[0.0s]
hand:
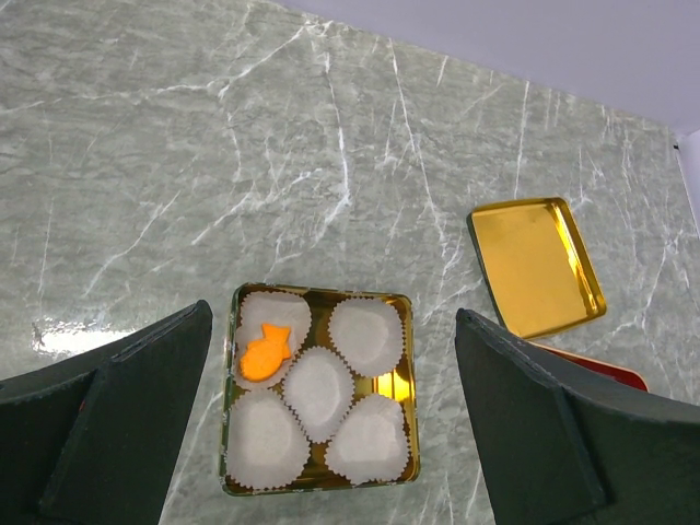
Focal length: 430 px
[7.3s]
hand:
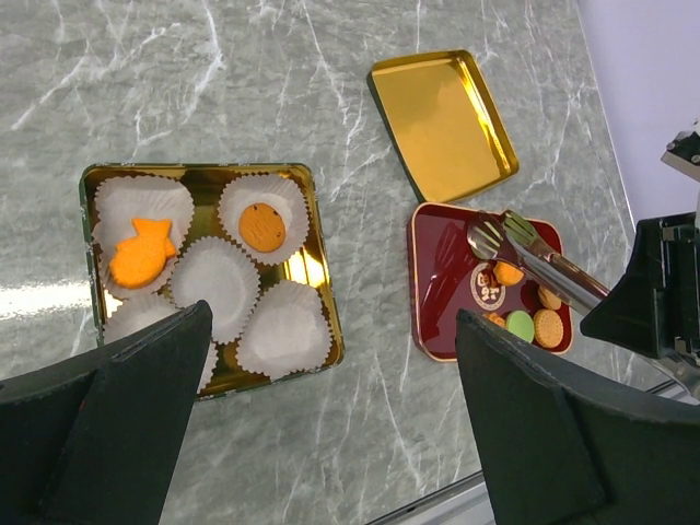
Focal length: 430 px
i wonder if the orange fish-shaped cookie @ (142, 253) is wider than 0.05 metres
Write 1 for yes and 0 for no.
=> 0
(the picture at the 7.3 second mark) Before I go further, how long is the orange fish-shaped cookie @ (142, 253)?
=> 0.061 metres
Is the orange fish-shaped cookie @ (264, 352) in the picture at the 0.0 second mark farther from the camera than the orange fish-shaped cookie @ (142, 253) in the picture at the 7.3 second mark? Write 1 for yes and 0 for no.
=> 1
